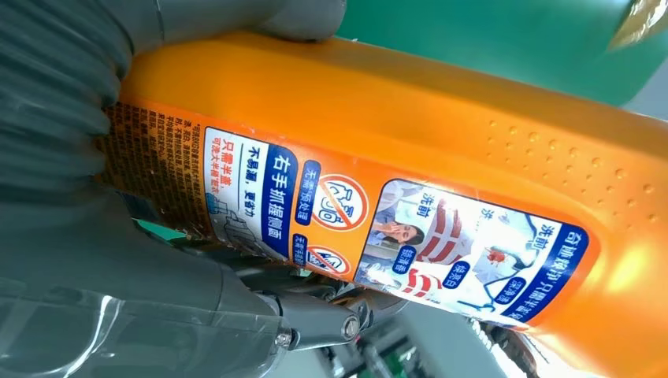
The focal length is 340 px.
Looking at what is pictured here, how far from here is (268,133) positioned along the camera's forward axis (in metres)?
0.087

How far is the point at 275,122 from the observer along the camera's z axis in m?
0.087

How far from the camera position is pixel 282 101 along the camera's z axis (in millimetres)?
88

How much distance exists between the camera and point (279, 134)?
0.283ft

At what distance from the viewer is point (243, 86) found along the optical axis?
0.294 ft

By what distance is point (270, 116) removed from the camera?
0.285 ft

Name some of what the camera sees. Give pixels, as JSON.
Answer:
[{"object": "label", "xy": [395, 228]}]

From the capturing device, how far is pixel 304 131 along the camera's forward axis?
0.282 ft

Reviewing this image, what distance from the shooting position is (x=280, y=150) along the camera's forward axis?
0.087 m
